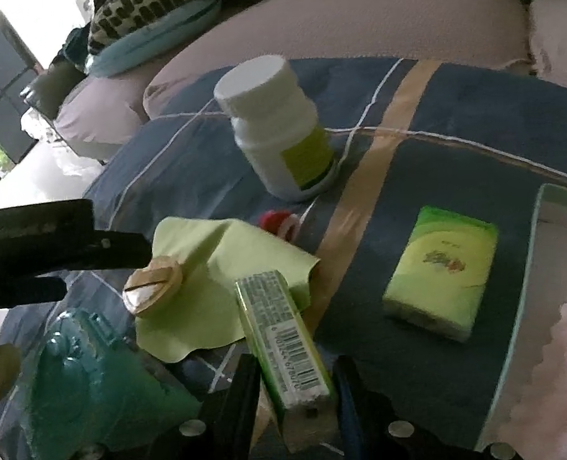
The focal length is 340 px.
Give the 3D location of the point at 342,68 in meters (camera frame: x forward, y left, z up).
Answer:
(0.360, -0.066, 0.189)

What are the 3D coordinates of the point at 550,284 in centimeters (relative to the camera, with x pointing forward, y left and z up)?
(14.2, -14.5, -2.4)

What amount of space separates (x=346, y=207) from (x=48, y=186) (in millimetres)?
3024

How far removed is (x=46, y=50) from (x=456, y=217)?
3.728 metres

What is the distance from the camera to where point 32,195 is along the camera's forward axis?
7.881 ft

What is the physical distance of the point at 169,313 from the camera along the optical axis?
0.227 meters

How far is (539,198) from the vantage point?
14.5 centimetres

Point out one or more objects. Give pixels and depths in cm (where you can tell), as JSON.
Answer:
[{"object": "pale tray", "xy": [530, 272]}, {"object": "wipe", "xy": [220, 283], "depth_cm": 22.7}, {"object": "narrow green tissue pack", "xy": [281, 327], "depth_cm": 11.9}]

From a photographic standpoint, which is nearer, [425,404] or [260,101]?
[425,404]

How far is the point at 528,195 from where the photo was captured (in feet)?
0.588

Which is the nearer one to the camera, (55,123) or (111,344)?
(111,344)

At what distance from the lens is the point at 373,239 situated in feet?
0.680

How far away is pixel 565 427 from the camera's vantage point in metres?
0.097

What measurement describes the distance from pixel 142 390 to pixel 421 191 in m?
0.201

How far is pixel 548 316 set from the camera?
5.25 inches

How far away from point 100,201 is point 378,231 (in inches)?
11.82

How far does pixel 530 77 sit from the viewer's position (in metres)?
0.256
